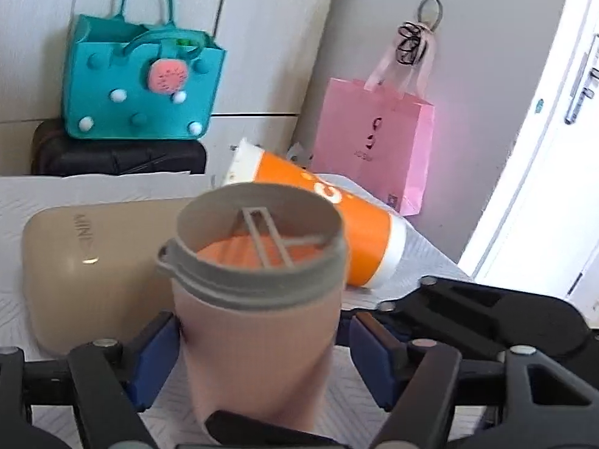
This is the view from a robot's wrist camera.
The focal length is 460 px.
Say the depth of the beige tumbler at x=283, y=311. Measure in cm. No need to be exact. It's roughly 13 cm from the lens.
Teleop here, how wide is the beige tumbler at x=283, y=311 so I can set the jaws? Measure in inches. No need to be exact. My estimate is 2 in.
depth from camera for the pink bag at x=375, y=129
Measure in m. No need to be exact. Its depth is about 1.01 m.
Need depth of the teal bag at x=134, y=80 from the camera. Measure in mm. Close to 771 mm.
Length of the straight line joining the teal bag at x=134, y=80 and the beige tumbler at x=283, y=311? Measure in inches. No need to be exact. Around 29 in.
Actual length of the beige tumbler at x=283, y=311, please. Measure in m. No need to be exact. Roughly 0.08 m at its longest.
